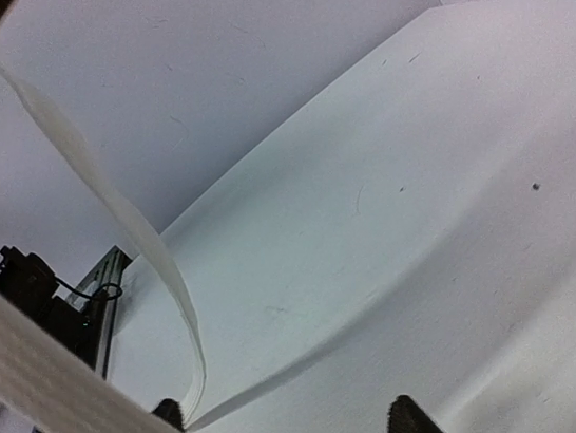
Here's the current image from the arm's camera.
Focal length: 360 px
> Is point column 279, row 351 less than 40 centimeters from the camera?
yes
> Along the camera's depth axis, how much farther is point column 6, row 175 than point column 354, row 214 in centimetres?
Point column 6, row 175 is 20.7 centimeters farther back.
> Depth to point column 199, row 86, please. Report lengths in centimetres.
52.4 centimeters or so.
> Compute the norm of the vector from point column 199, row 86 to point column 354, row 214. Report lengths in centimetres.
About 37.5 centimeters.
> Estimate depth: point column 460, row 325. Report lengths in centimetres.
It's about 14.9 centimeters away.
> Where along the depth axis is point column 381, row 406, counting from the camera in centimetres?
About 14.5 centimeters from the camera.
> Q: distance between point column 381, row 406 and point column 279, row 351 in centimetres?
approx 8.3 centimeters
